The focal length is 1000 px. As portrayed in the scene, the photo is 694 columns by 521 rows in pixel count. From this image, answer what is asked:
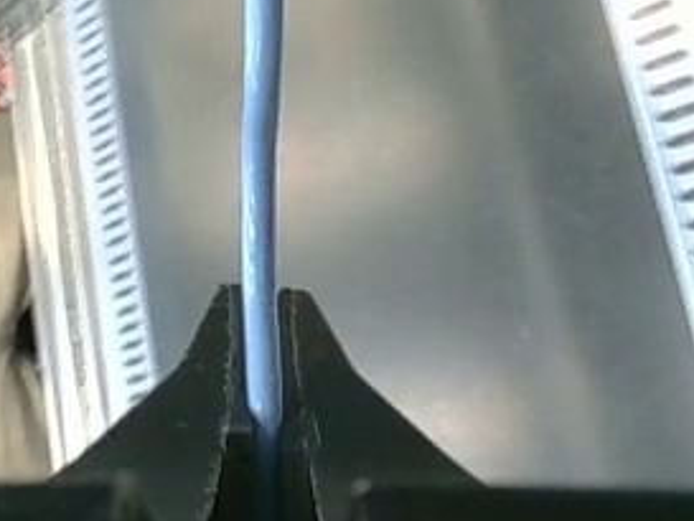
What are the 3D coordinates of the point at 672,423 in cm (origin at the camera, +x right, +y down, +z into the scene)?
(12.6, 6.2, 40.3)

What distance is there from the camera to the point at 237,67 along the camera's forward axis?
1.849 feet

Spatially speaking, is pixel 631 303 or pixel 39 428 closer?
pixel 631 303

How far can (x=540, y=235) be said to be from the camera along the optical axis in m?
0.438

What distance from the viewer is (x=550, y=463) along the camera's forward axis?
1.436ft

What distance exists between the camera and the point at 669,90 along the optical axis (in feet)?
1.308

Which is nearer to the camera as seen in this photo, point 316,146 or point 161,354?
point 316,146

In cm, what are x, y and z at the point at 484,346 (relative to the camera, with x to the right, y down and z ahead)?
(6.1, 3.8, 45.8)

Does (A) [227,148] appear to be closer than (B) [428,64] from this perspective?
No

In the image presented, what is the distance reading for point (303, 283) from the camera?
0.530m

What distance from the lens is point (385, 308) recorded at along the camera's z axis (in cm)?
49.5

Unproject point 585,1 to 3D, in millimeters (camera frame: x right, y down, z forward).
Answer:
(101, -110, 420)

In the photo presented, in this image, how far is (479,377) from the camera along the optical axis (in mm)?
460

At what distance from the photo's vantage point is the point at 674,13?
39.6 centimetres

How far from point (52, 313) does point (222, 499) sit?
653 millimetres

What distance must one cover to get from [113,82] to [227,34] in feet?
0.373

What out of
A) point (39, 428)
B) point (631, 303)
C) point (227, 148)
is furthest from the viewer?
point (39, 428)

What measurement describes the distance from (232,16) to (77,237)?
0.665ft

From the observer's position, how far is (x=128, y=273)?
0.633 m

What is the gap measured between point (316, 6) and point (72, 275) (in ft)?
0.898

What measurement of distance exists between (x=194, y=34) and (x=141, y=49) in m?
0.053

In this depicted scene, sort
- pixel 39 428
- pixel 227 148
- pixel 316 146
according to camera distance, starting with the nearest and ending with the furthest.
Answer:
pixel 316 146
pixel 227 148
pixel 39 428

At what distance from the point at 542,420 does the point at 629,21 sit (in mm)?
172
